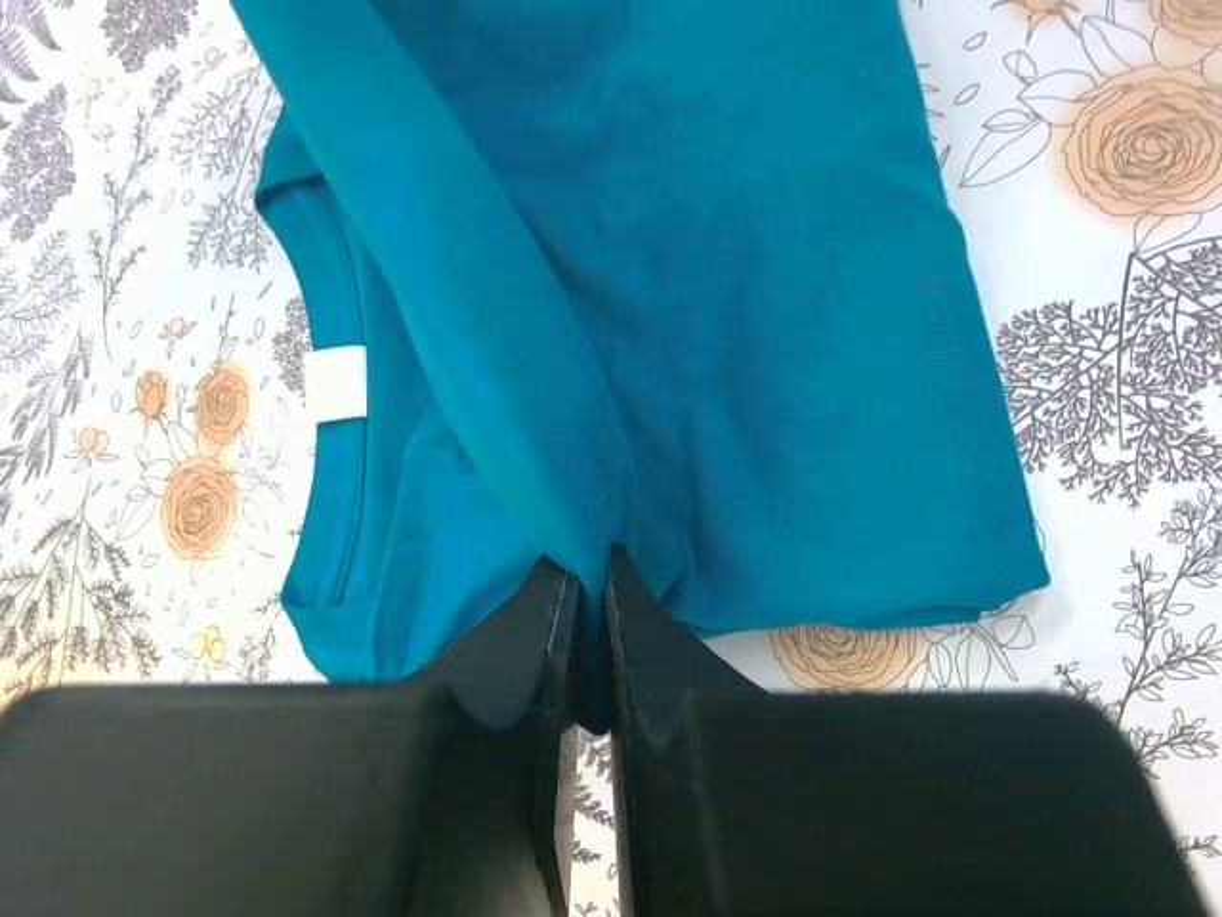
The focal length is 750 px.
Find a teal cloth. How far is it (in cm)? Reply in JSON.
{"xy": [638, 249], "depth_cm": 21.1}
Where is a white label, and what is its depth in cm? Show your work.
Location: (337, 386)
Edge pixels: (335, 348), (335, 421)
Size in pixels = 421 - 348 = 73 px
Physical size ≈ 2.6 cm
Depth = focal length · physical size / size in pixels = 750 · 2.6 / 73 = 26.7 cm
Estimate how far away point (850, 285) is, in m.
0.193
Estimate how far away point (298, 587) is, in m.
0.257
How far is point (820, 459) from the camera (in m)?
0.190
